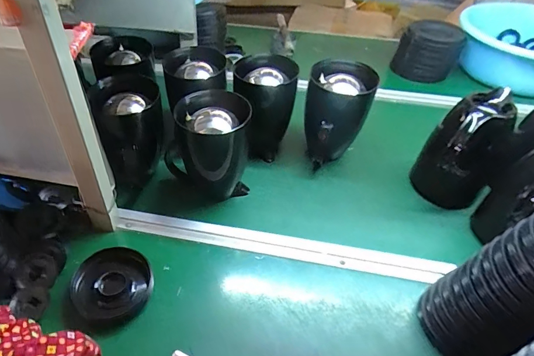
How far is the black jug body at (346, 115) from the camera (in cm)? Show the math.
Edge pixels: (337, 60), (314, 172)
Real size ≈ 23.4 cm
Size in pixels = √((337 - 314)² + (172 - 60)²) = 114 px
Focal length ≈ 380 px
Depth = focal length × real size / size in pixels = 380 × 23.4 / 114 = 78.0 cm
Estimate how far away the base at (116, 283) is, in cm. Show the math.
Edge pixels: (68, 288), (153, 288)
Real size ≈ 13.2 cm
Size in pixels = 153 - 68 = 85 px
Depth = focal length × real size / size in pixels = 380 × 13.2 / 85 = 59.0 cm
